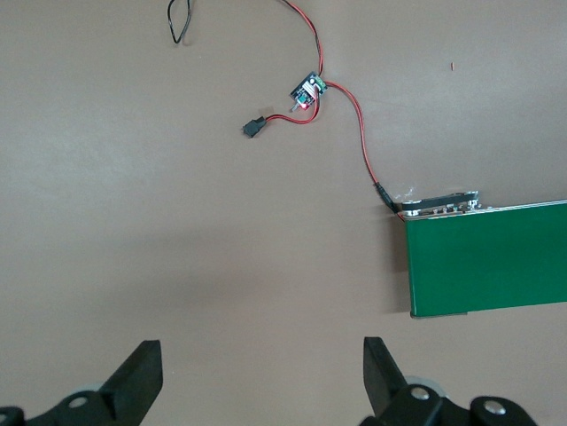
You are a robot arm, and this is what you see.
Question: To point the jaws dead-on at the black connector located at column 252, row 126, how much should they move horizontally and vertically in the gripper frame?
Options: 43 millimeters to the left / 171 millimeters up | 43 millimeters to the right / 171 millimeters down | 43 millimeters to the left / 171 millimeters down | 43 millimeters to the right / 171 millimeters up
Answer: 43 millimeters to the left / 171 millimeters up

Question: If the hand keeps moving straight where it points, how far until the fingertips are level with the black connector located at column 252, row 126?
Options: 837 millimeters | 394 millimeters | 186 millimeters | 87 millimeters
Answer: 394 millimeters

